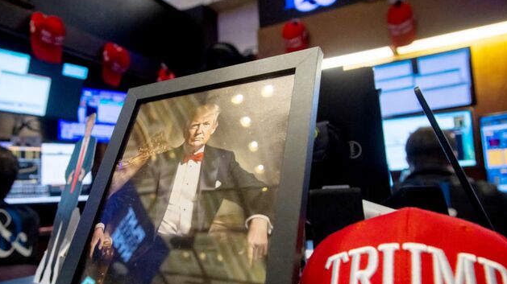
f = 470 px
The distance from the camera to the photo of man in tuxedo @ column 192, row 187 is 0.48 metres.
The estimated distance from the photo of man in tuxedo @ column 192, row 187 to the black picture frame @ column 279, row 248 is 0.13 metres.
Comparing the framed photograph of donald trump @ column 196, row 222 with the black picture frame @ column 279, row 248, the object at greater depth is the framed photograph of donald trump.
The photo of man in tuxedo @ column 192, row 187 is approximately 0.16 metres in width.
